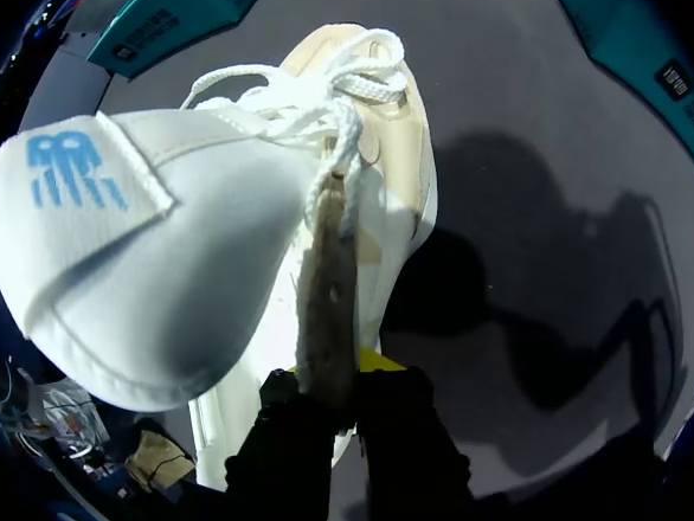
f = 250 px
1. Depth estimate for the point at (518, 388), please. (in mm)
134
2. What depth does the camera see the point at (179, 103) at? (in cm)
21
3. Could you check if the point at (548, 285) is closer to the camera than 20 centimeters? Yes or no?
yes
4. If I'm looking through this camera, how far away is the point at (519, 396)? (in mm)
134
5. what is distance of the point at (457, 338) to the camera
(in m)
0.15
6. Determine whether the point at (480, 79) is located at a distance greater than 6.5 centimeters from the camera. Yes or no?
yes
